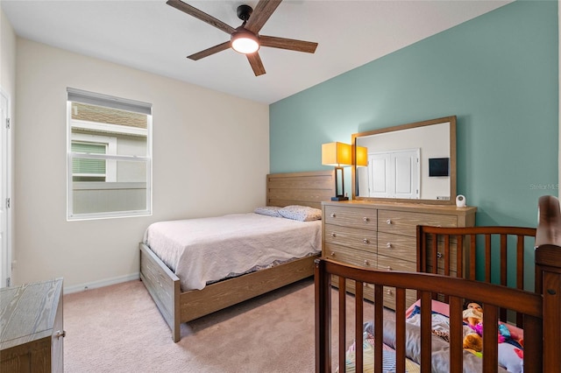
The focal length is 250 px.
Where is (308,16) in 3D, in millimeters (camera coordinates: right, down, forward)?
(237, -1466, 2139)

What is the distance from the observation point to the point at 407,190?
260 cm

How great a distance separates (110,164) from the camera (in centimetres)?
310

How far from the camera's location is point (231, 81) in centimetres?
350

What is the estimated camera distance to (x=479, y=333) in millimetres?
1075

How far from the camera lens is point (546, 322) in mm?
523

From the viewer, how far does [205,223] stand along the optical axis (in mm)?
2986

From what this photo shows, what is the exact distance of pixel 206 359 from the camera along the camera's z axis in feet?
5.54

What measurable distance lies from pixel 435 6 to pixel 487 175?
1.47 m

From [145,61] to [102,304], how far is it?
2.68 metres

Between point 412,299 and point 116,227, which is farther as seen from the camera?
point 116,227

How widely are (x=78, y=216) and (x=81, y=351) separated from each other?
167cm

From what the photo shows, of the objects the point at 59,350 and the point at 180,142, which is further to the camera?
the point at 180,142

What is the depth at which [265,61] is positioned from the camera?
2.93 m

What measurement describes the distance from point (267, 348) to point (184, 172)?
255cm

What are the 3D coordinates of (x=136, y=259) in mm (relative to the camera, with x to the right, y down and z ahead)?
(-1823, 925, 3145)

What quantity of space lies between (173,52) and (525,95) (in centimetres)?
326

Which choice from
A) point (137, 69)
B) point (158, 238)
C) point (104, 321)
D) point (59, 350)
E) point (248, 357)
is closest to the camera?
point (59, 350)

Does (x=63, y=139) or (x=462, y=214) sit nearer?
(x=462, y=214)

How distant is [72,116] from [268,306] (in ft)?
9.95

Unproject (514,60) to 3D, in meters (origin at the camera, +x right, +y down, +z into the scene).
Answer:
(1.88, -1.01, 1.99)

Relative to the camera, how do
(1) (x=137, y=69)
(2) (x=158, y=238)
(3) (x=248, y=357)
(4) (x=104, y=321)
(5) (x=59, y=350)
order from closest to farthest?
(5) (x=59, y=350) < (3) (x=248, y=357) < (4) (x=104, y=321) < (2) (x=158, y=238) < (1) (x=137, y=69)

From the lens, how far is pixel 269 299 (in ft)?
8.29
